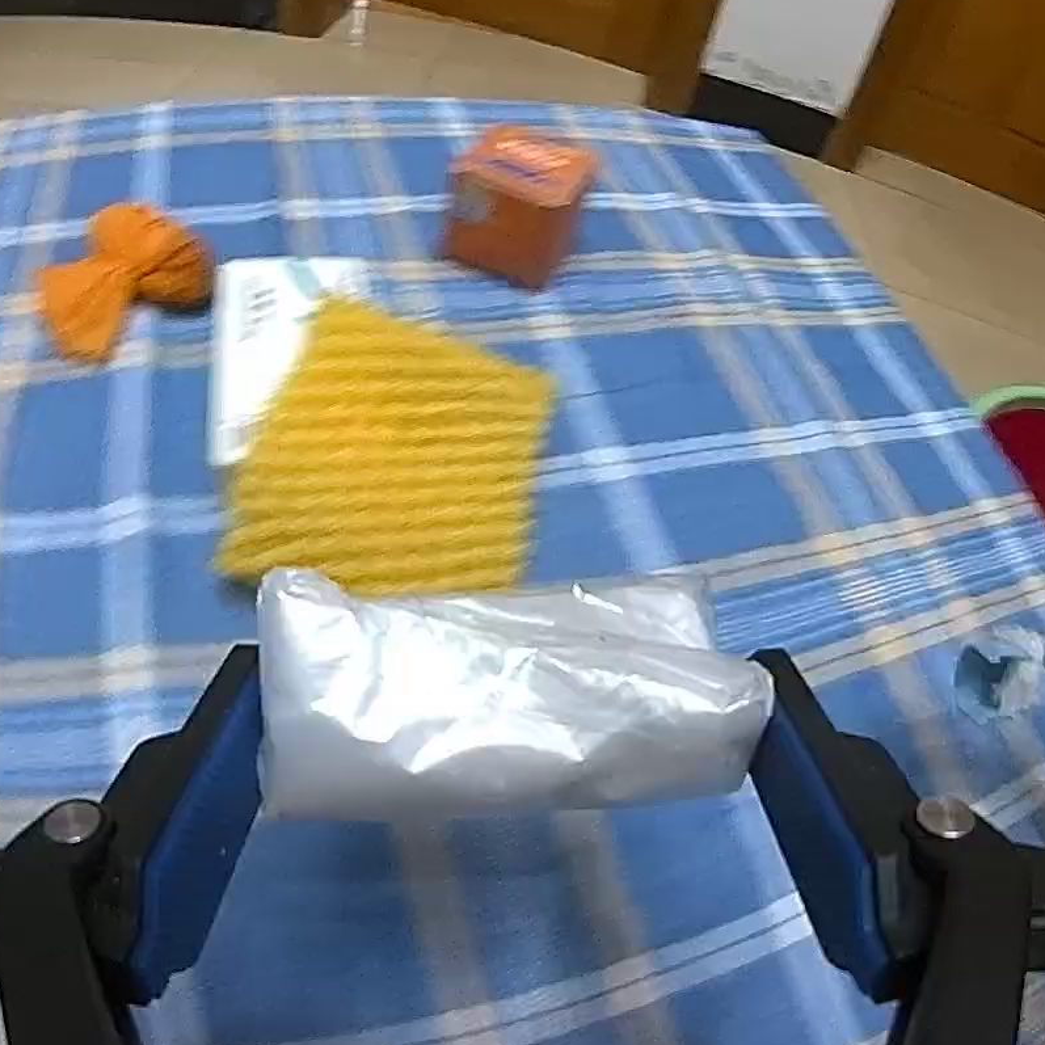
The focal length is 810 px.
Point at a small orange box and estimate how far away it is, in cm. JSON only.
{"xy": [517, 189], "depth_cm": 28.2}
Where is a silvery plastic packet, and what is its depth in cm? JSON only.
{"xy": [590, 692], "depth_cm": 10.6}
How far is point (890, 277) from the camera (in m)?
1.481
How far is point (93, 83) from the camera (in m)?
1.434
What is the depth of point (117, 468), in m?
0.224
